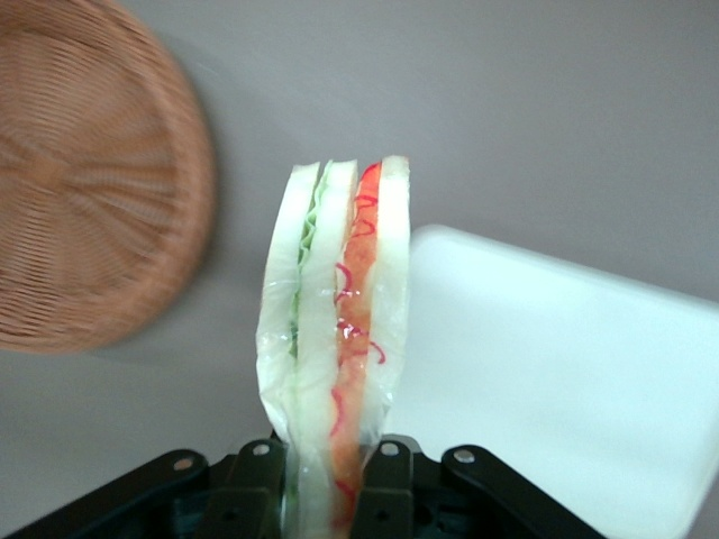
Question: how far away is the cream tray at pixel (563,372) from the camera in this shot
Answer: 43.0 centimeters

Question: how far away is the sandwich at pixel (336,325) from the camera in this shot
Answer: 12.6 centimeters

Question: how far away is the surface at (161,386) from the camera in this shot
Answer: 42.6 centimeters

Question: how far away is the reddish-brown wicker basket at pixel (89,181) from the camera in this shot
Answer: 37.3 centimeters

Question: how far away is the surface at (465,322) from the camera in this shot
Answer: 41.9 centimeters

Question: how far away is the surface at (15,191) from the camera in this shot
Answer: 37.3 centimeters

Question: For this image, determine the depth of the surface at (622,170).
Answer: 39.7 centimeters

